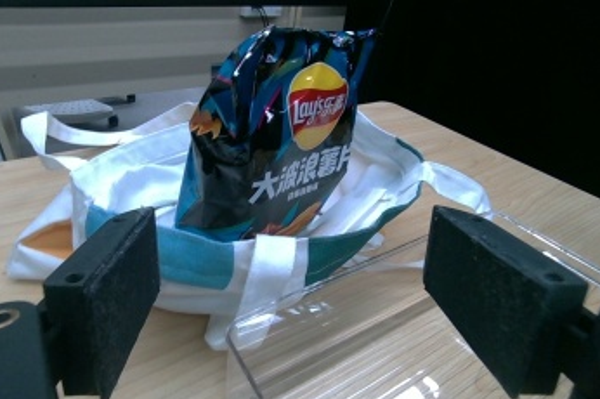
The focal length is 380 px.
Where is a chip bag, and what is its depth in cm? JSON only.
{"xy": [273, 120], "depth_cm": 22.1}
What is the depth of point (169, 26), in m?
1.33
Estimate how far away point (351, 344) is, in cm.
28.3
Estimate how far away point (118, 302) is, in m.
0.07
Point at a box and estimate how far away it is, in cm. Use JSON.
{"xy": [361, 351], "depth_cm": 27.8}
